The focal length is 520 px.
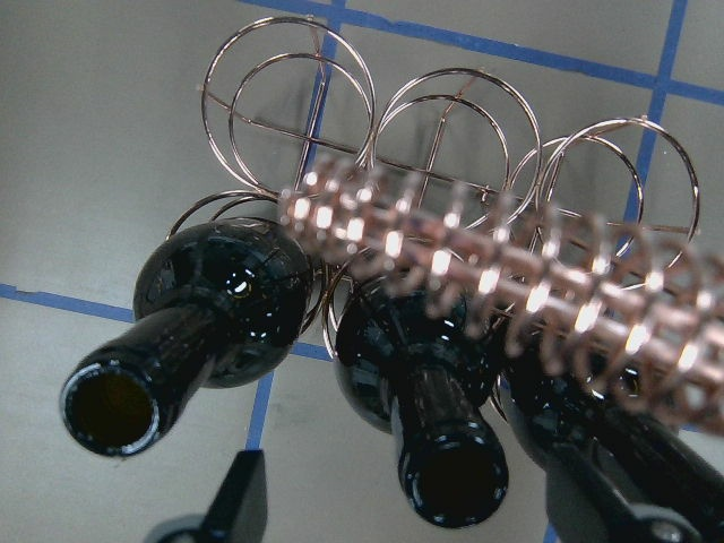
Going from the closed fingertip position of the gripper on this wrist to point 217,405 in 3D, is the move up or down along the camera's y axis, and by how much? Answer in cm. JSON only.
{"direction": "down", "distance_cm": 4.3}

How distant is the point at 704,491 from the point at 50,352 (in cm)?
40.7

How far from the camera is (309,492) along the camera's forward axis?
1.302 ft

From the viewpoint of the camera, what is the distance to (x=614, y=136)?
0.375 metres

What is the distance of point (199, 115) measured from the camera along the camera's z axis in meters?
0.371

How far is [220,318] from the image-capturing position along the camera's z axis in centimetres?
18.3

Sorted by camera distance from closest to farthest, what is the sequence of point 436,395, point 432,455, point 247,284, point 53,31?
point 432,455, point 436,395, point 247,284, point 53,31

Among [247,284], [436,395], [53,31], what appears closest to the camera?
[436,395]

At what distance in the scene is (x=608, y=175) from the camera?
1.238 ft

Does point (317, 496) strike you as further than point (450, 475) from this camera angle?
Yes

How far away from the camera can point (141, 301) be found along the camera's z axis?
215 mm

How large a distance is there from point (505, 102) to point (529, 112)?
19 millimetres

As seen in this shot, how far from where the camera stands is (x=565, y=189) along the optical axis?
1.240 feet

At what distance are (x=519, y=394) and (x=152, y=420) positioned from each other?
163 mm

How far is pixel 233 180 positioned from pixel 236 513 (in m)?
0.293

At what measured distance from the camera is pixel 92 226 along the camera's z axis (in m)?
0.377

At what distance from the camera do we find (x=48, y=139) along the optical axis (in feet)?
1.217

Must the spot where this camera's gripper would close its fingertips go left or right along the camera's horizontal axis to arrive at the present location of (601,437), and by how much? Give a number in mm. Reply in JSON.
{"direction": "right", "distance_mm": 76}

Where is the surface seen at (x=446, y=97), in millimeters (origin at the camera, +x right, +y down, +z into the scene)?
(55, -121, 370)

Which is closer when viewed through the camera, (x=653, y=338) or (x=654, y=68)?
(x=653, y=338)

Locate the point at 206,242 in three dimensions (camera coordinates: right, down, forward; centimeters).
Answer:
(-6.5, -1.0, 20.9)

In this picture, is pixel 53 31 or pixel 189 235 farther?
pixel 53 31

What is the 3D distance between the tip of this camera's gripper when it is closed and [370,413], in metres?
0.063

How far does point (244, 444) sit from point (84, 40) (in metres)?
0.312

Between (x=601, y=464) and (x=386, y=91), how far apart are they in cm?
27.7

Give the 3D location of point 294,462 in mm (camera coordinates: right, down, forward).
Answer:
(-56, 147, 395)

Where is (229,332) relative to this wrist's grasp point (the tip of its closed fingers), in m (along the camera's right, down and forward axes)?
(-0.061, -0.037, 0.028)
